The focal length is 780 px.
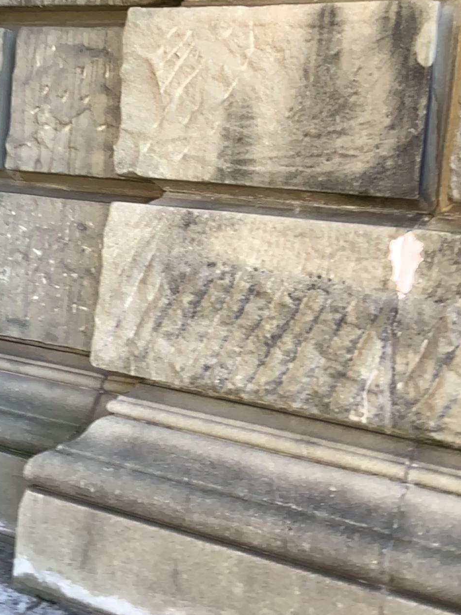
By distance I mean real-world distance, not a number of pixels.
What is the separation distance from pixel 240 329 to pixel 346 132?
0.53 meters

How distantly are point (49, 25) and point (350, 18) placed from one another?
3.59ft

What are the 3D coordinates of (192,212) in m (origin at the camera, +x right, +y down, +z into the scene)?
(-0.10, -0.24, 1.97)

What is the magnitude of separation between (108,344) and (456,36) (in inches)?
44.2

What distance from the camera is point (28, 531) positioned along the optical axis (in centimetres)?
201

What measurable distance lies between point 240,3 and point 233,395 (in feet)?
3.26

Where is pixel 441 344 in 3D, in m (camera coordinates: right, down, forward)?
(0.46, 0.08, 1.69)

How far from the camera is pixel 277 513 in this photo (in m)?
1.79

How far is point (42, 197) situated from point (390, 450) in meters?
1.25

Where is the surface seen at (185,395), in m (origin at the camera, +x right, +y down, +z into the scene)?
(-0.12, 0.23, 2.07)

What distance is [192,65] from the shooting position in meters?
1.90

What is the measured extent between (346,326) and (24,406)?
1084mm

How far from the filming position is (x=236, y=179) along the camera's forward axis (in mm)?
1882

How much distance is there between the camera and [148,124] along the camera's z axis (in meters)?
1.97

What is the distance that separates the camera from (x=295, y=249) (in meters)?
1.82

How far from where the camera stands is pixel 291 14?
180 centimetres

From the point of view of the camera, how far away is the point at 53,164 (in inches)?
90.0

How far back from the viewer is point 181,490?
188 centimetres
